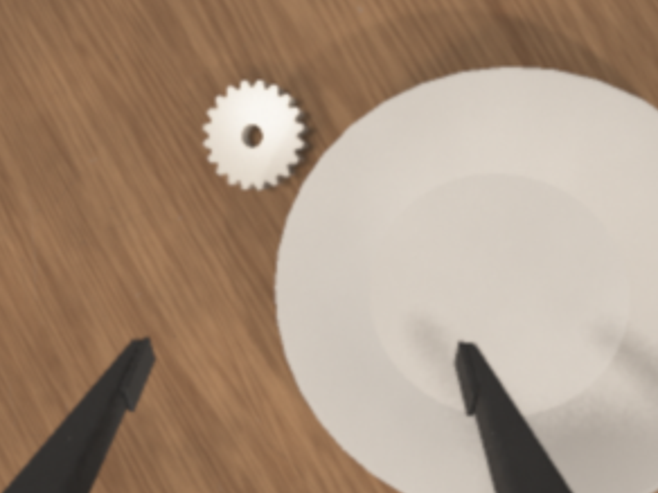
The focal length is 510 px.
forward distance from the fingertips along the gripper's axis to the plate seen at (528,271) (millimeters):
89
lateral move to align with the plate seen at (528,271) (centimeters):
9.9 to the right
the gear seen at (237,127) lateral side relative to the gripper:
left
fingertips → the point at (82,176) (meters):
0.225
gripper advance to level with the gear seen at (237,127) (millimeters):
148
